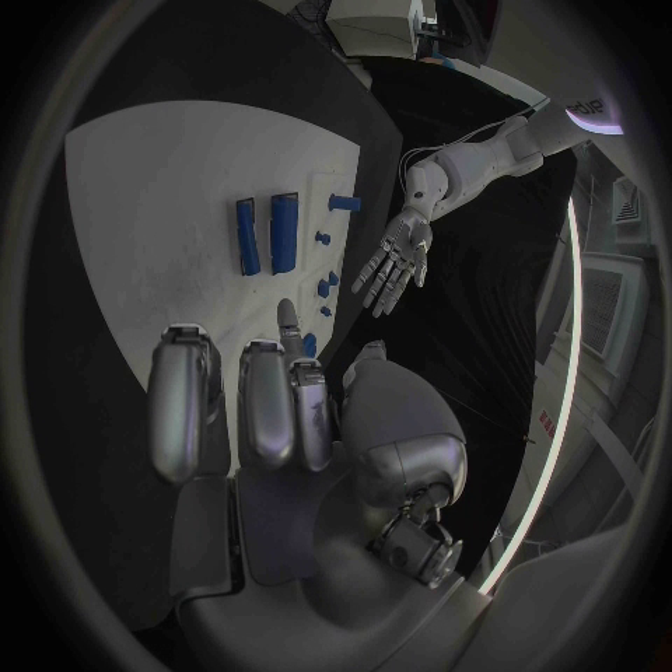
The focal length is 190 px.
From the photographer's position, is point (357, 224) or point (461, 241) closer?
point (357, 224)

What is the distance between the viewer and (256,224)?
179 mm

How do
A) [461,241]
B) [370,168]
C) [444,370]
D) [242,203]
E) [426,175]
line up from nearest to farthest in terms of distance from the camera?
[242,203]
[426,175]
[370,168]
[461,241]
[444,370]

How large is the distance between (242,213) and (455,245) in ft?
2.892

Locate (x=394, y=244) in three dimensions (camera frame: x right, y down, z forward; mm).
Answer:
(117, -138, 329)

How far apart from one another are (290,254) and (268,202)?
54 mm

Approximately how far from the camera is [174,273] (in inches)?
4.63

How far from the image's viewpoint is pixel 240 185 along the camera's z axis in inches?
5.62

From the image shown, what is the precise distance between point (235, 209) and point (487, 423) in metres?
1.252

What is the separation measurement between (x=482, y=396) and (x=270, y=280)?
110.9 cm

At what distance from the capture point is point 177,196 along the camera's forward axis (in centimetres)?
9.7

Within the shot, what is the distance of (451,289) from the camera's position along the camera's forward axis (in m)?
0.754

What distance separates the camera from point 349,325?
73.2 cm

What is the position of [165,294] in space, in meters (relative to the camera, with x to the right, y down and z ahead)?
(-0.135, -0.026, 0.116)

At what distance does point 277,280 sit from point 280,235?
0.075m

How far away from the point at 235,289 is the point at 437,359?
927mm

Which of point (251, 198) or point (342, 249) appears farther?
point (342, 249)

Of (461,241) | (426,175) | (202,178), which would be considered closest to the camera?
(202,178)

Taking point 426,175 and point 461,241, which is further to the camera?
point 461,241

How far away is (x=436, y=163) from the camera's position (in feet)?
1.013

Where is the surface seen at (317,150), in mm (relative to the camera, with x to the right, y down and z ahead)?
(-20, -204, 211)

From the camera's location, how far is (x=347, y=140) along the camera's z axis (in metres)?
0.265

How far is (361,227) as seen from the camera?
489mm
